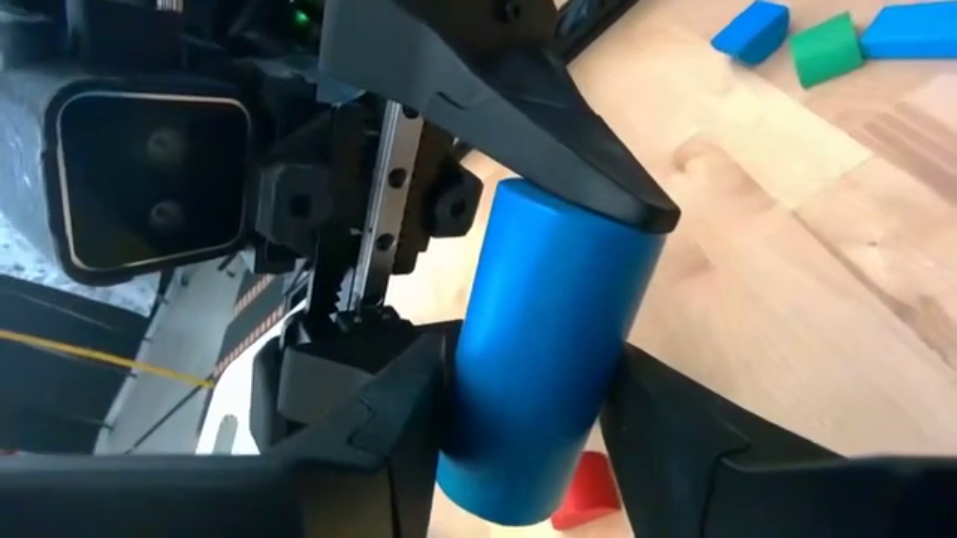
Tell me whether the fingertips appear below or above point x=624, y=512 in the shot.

In the shot, the fingertips are above point x=624, y=512.

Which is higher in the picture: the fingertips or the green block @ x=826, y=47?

In the picture, the green block @ x=826, y=47 appears higher than the fingertips.

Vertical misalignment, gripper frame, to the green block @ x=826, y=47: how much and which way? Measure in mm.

Looks like 84mm up.

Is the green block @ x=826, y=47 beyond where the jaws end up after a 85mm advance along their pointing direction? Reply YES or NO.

YES

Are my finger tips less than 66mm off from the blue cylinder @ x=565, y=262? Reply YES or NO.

YES

